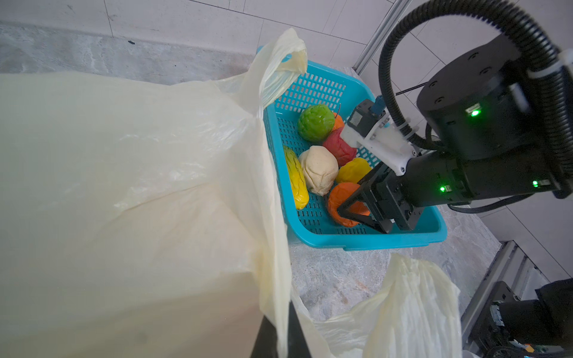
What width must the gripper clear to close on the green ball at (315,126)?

0.081 m

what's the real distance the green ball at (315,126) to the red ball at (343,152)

0.085 m

